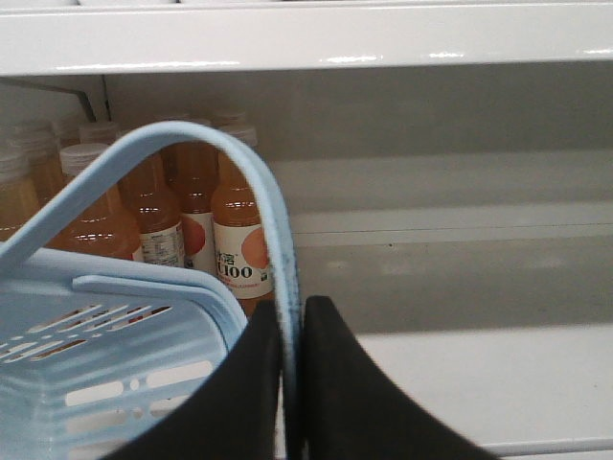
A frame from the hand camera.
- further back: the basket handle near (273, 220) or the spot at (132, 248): The spot at (132, 248).
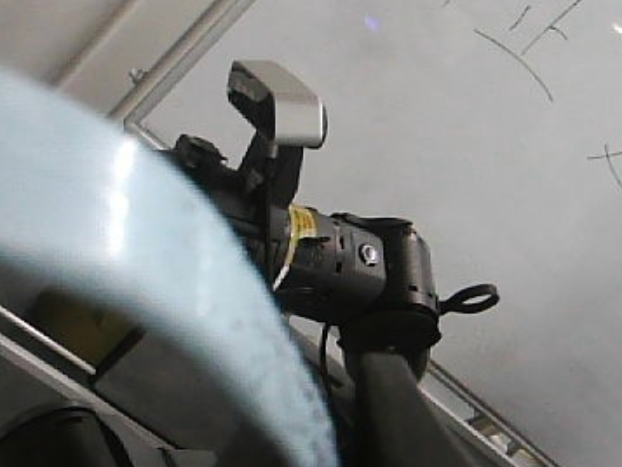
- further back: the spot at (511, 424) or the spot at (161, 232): The spot at (511, 424).
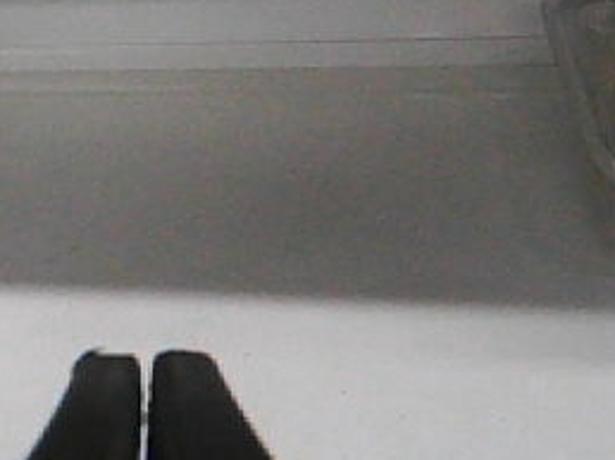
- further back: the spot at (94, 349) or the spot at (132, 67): The spot at (132, 67).
